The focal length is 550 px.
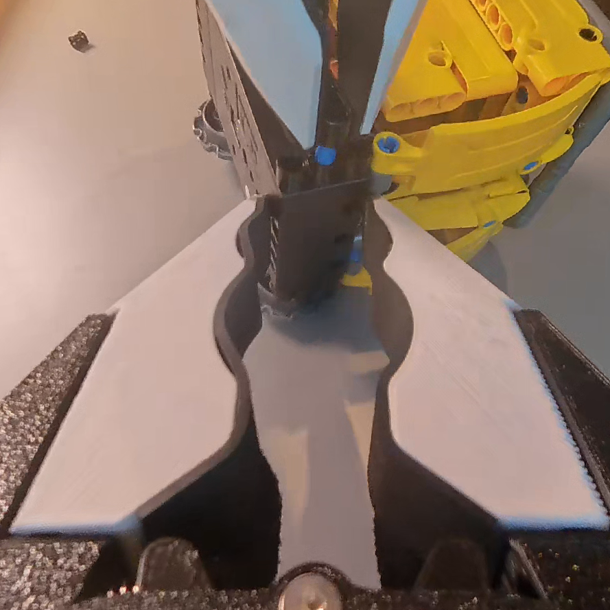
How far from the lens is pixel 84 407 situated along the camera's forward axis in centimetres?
8.0

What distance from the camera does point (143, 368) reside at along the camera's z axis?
0.281ft

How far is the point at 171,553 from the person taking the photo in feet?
0.205

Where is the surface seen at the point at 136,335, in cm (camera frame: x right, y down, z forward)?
(-2.7, 0.4, 9.2)

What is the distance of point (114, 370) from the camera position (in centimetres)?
8.6

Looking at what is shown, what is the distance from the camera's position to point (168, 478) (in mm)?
70

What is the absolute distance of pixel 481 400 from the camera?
0.260 feet

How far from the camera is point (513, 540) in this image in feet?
0.211

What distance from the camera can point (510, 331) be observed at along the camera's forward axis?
9.1 centimetres

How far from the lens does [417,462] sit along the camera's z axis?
0.071m

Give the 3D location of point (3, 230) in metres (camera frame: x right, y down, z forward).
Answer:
(-0.129, -0.033, 0.242)

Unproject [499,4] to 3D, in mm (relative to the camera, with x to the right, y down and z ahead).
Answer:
(55, -84, 144)
